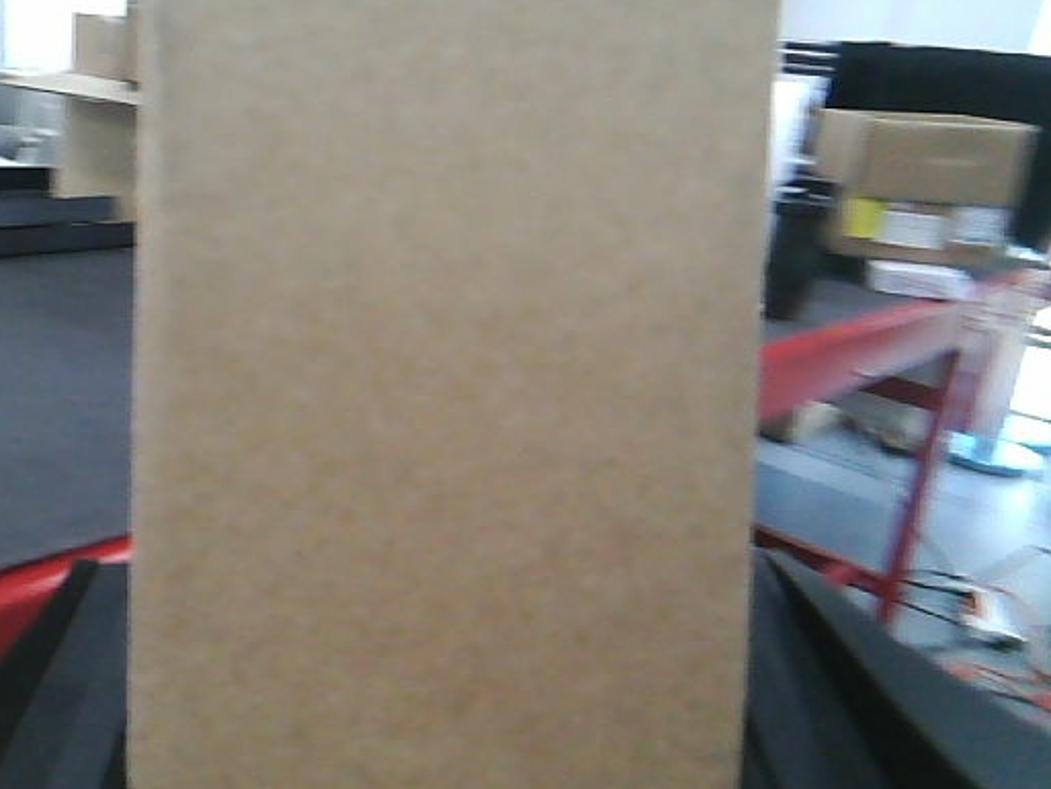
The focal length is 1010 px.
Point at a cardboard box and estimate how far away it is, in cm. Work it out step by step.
Pixel: (457, 402)
Edge pixels: (136, 372), (755, 384)
Span in pixels = sqrt((755 - 136)^2 + (384 - 372)^2) = 619 px
Physical span: about 6.0 cm
Depth = focal length * physical span / span in pixels = 1010 * 6.0 / 619 = 9.8 cm
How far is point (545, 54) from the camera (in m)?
0.105
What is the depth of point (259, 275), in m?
0.105
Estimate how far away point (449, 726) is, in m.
0.102
